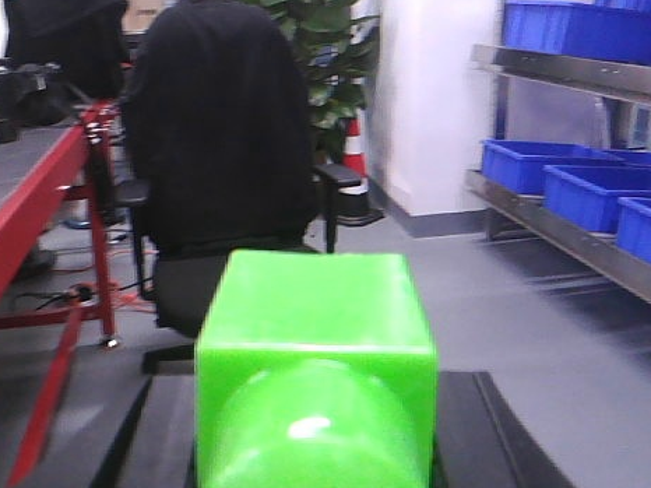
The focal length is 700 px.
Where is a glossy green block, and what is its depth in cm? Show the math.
Position in the image: (317, 354)
Edges: (198, 419), (433, 421)
Size in the image = sqrt((433 - 198)**2 + (421 - 419)**2) = 235 px
True size ~ 3.0 cm
Depth = focal length * true size / size in the image = 700 * 3.0 / 235 = 8.9 cm
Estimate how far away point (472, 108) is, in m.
3.013
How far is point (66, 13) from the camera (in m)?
2.281
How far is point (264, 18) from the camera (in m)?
2.024
